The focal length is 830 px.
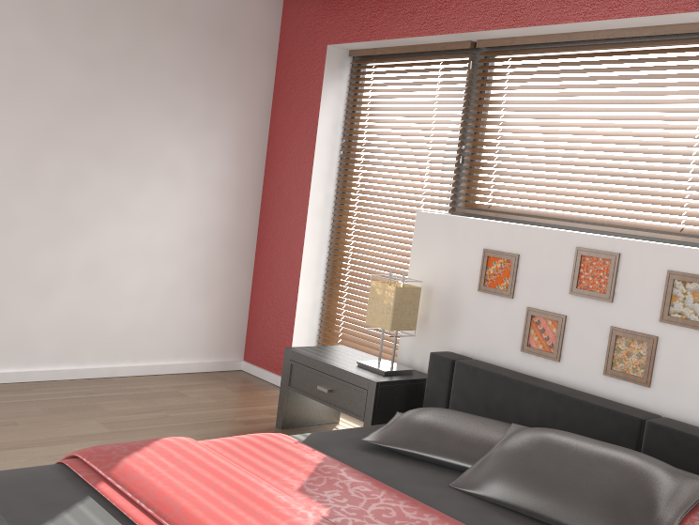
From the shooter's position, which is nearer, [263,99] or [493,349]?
[493,349]

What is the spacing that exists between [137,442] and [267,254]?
8.87 feet

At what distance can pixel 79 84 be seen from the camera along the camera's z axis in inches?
178

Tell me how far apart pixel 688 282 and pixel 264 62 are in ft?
10.1

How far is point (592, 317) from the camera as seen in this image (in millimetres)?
3464

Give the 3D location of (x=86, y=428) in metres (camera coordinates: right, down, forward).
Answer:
(-1.25, 0.79, 3.89)

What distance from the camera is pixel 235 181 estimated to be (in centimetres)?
527

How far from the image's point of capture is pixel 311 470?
2720 millimetres

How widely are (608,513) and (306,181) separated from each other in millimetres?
3043

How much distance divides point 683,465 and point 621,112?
155cm

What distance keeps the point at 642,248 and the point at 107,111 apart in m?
2.95

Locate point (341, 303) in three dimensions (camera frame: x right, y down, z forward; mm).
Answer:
(-47, 252, 5080)

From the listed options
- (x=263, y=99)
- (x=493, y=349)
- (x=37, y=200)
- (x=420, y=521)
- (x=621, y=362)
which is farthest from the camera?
(x=263, y=99)

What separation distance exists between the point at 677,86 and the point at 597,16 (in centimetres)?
45

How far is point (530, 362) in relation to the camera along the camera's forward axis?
12.1ft

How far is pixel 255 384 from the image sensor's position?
515cm

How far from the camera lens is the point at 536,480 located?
2.67 metres

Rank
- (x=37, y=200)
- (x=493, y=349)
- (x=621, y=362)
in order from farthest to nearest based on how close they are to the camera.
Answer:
(x=37, y=200) → (x=493, y=349) → (x=621, y=362)

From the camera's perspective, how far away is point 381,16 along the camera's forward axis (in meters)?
4.62

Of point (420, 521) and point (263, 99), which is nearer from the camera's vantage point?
point (420, 521)

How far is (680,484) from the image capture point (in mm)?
2572

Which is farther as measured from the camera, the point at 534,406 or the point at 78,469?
the point at 534,406

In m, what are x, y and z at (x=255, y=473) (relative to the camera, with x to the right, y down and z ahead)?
(-0.30, 0.67, 2.63)
